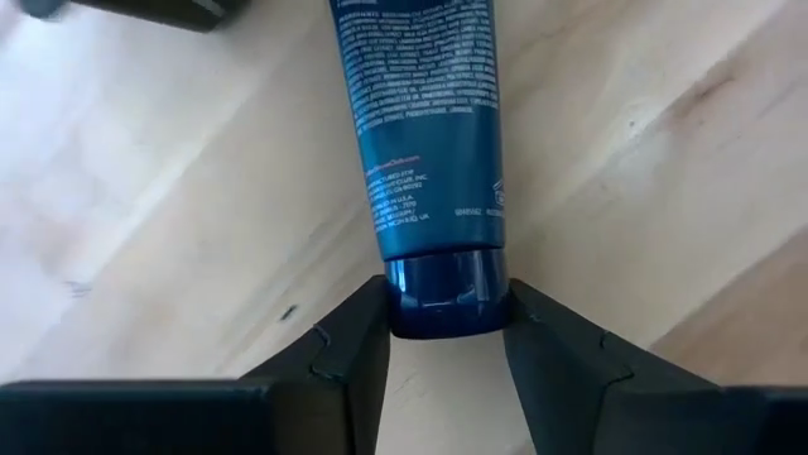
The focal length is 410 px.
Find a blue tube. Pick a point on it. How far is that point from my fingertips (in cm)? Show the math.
Where the fingertips would meet: at (444, 302), depth ≈ 11.0 cm
Blue tube: at (417, 43), depth ≈ 9.4 cm
Forward = object depth − fingertip depth = 9.4 − 11.0 = -1.6 cm
Right of the fingertips ≈ -0.8 cm
Down from the fingertips ≈ -6.2 cm
Total distance = √(forward² + right² + down²) = √((-1.6)² + (-0.8)² + (-6.2)²) = 6.5 cm
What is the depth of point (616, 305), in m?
0.11
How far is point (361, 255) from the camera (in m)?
0.13
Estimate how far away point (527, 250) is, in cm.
11.8
